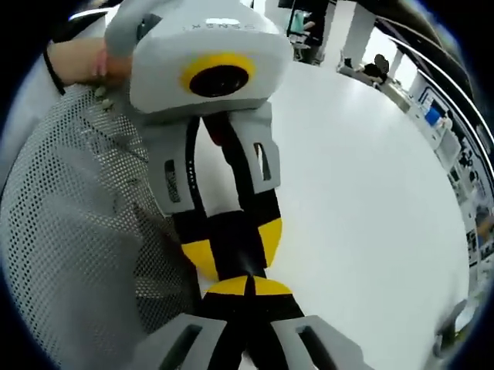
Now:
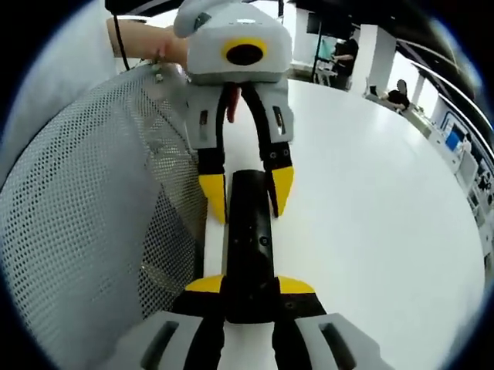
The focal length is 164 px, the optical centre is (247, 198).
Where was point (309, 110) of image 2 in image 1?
[283, 96]
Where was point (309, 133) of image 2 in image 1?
[284, 129]
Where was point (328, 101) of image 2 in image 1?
[302, 81]
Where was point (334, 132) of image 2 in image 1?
[312, 124]
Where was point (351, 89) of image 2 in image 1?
[324, 62]
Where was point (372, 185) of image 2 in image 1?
[353, 188]
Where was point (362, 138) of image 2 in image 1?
[341, 127]
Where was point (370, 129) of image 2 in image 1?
[349, 114]
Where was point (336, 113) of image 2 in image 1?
[312, 97]
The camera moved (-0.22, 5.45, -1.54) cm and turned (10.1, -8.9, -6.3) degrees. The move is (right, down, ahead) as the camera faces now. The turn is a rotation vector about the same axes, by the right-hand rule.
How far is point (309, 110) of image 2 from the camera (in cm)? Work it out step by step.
In image 1: (283, 96)
Lens distortion: too large to triangulate
Depth by eye ≈ 32.0 cm
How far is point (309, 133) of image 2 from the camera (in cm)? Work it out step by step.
In image 1: (284, 129)
Lens distortion: too large to triangulate
Depth by eye ≈ 24.8 cm
